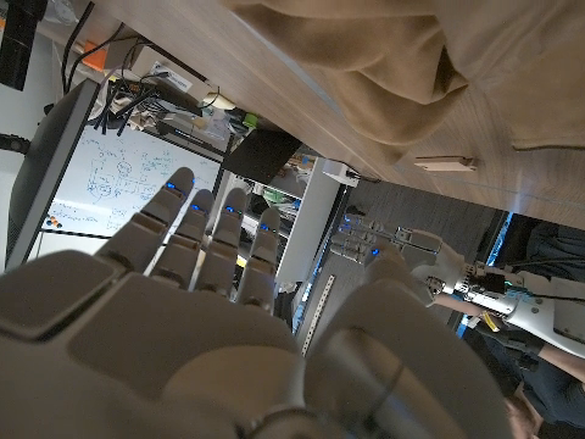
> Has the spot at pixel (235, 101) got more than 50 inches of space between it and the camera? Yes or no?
no
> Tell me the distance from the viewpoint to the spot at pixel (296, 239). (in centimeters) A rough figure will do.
about 212 centimeters
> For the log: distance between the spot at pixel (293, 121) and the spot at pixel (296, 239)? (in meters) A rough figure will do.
about 1.51 meters
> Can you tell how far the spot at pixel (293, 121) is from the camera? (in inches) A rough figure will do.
about 26 inches
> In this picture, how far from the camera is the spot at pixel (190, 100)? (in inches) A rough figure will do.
about 28 inches
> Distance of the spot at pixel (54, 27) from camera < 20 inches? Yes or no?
no
